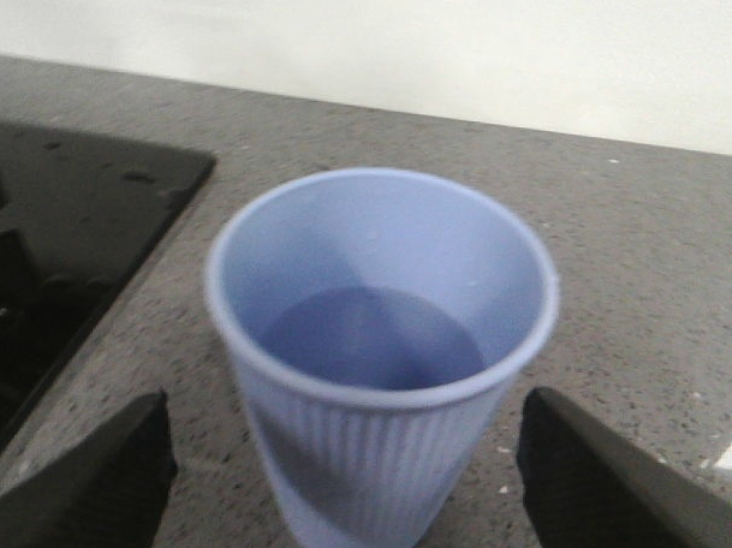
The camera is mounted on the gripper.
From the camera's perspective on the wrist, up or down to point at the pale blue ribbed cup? Down.
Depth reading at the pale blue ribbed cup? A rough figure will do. 5 in.
